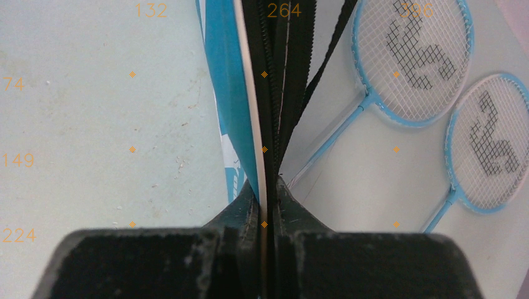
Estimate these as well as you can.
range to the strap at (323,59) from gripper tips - 211mm
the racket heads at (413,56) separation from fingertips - 319mm
